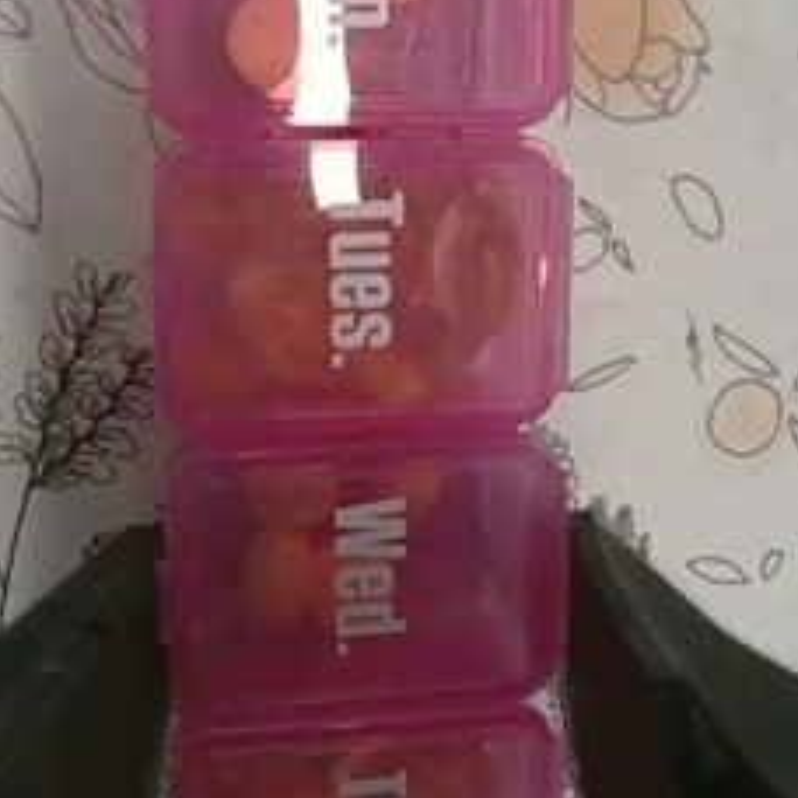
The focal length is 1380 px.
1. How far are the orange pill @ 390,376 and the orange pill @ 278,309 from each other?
1.2 centimetres
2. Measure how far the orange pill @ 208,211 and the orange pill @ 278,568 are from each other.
3.4 centimetres
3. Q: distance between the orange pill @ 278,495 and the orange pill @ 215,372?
1.3 centimetres
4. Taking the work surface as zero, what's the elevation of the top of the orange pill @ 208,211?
2.4 centimetres
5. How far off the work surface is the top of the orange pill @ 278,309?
2.4 centimetres
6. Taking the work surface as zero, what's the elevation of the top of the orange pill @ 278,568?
2.4 centimetres
